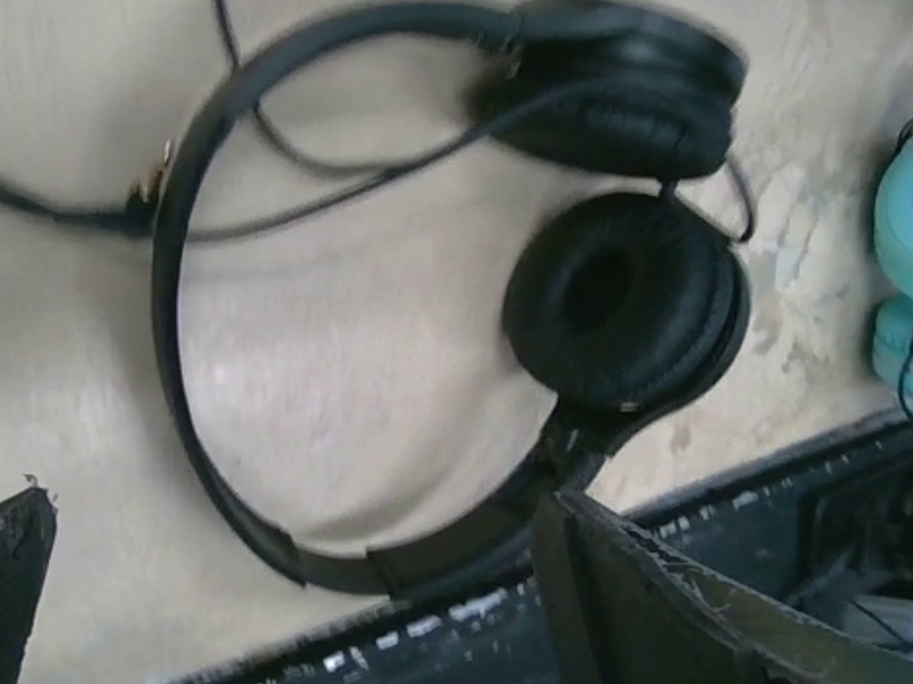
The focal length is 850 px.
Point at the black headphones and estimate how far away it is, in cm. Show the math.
Location: (604, 93)
Edge pixels: (446, 0), (455, 582)
Size in pixels = sqrt((455 - 446)^2 + (582 - 0)^2) = 582 px
True size ≈ 15.9 cm
Depth = focal length * true size / size in pixels = 850 * 15.9 / 582 = 23.2 cm
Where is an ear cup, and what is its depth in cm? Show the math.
Location: (622, 289)
Edge pixels: (570, 398), (668, 201)
Size in pixels = sqrt((668 - 570)^2 + (398 - 201)^2) = 220 px
True size ≈ 6.4 cm
Depth = focal length * true size / size in pixels = 850 * 6.4 / 220 = 24.7 cm
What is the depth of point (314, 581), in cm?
23.5
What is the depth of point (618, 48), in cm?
20.7
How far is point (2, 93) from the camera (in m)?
0.187
